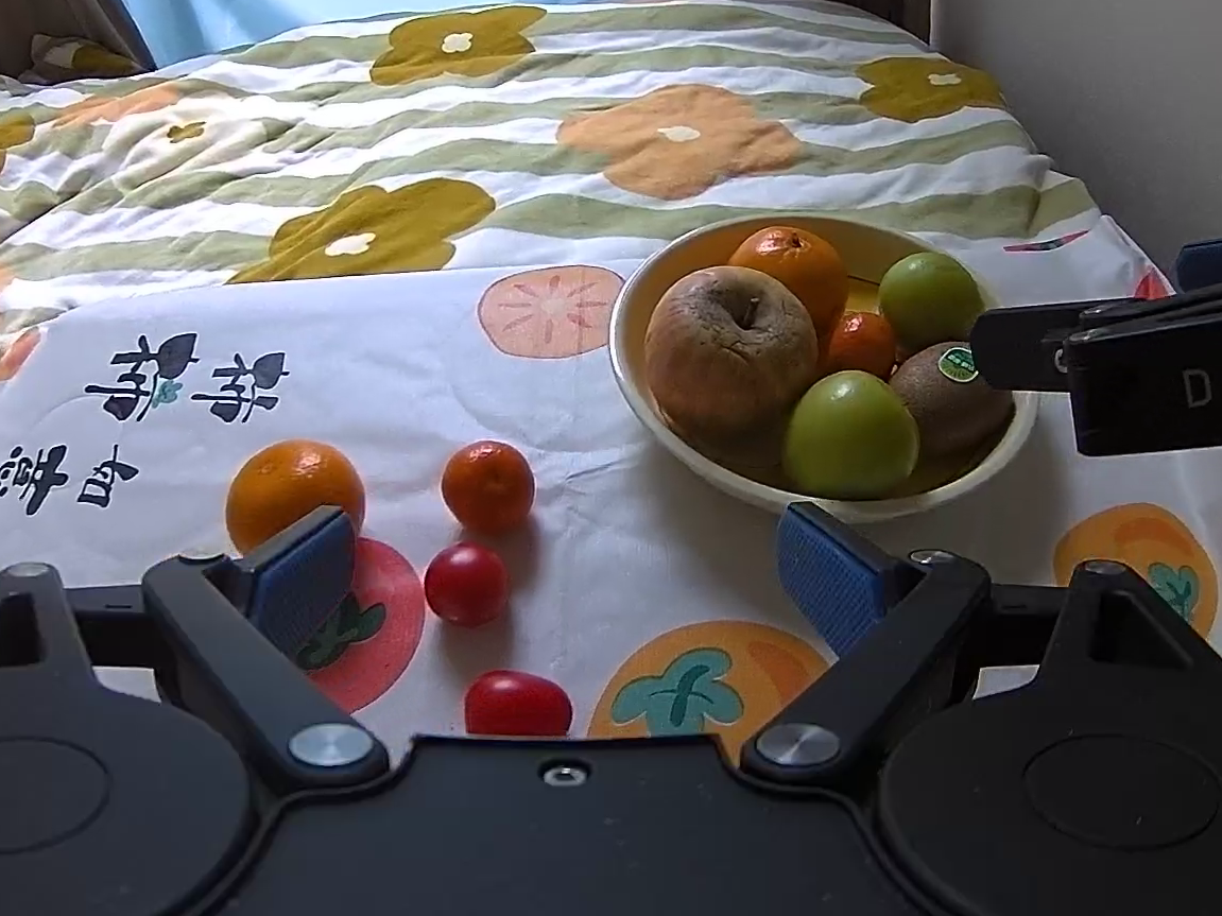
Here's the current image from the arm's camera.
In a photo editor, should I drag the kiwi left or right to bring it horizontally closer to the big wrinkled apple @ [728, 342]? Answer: left
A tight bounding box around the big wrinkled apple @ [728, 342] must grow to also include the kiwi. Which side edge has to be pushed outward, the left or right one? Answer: right
